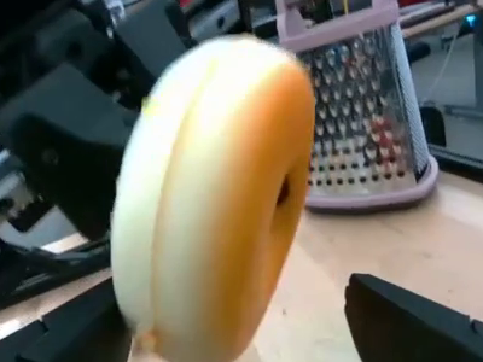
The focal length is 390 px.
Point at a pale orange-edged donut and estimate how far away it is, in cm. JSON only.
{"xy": [211, 191], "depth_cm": 7.4}
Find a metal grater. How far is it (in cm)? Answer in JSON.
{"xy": [372, 167], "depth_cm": 42.3}
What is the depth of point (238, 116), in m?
0.075
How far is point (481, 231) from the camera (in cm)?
35.7
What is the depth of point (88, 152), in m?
0.125
